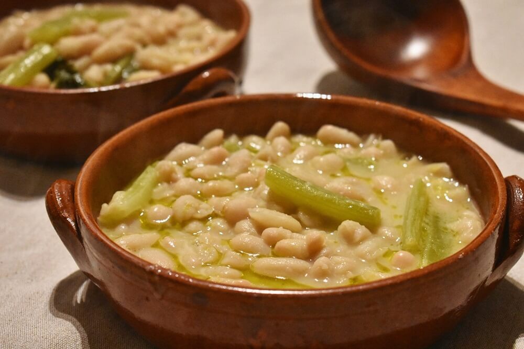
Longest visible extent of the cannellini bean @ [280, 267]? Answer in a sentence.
The longest side of the cannellini bean @ [280, 267] is approximately 20 millimeters.

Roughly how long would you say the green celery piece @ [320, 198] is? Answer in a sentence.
The length of the green celery piece @ [320, 198] is about 45 millimeters.

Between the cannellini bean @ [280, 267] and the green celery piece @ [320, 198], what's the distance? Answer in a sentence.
The distance from the cannellini bean @ [280, 267] to the green celery piece @ [320, 198] is 38 millimeters.

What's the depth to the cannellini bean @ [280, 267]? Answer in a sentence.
The cannellini bean @ [280, 267] has a depth from the camera of 310 millimeters.

